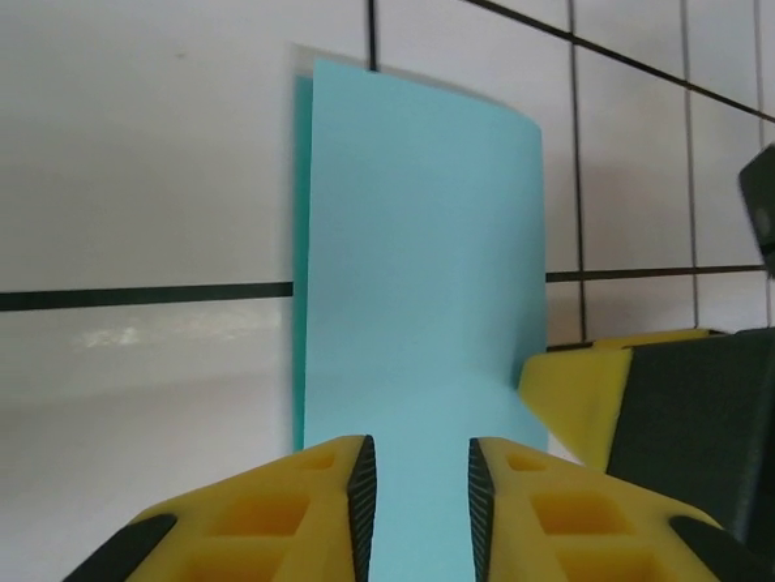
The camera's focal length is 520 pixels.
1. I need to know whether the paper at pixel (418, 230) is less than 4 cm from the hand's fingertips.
No
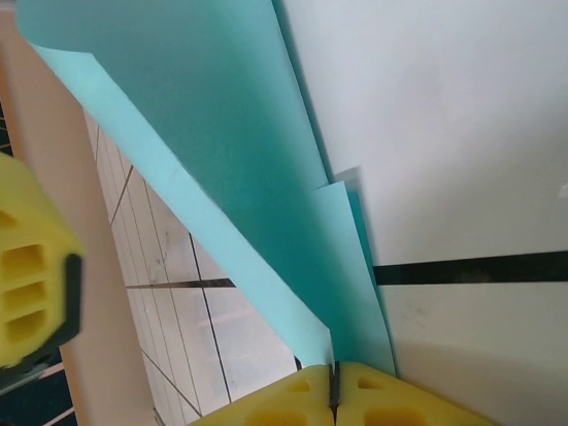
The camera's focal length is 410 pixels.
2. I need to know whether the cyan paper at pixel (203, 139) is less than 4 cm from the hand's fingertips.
No
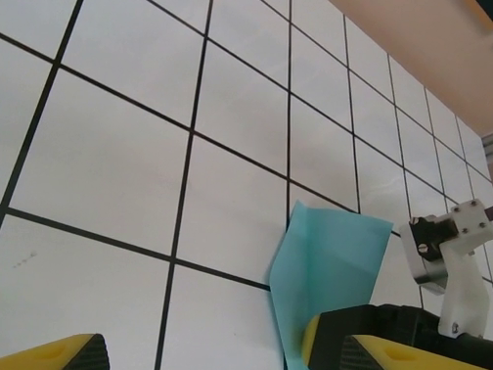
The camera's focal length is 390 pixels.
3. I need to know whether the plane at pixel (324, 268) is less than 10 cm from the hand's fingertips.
No
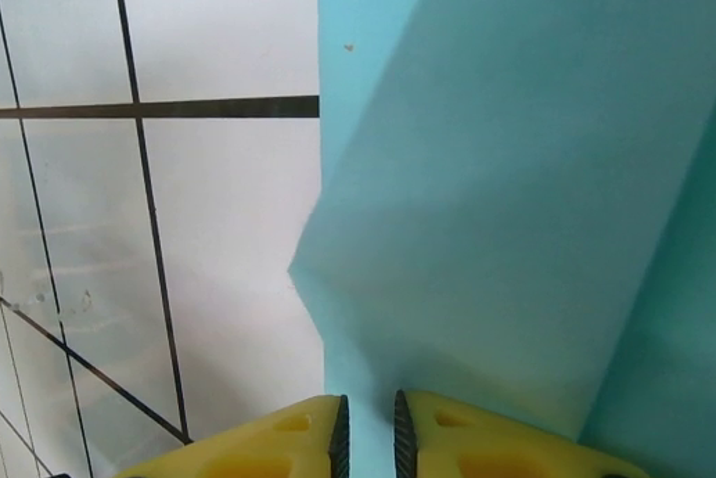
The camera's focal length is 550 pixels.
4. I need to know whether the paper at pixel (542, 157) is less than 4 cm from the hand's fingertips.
No
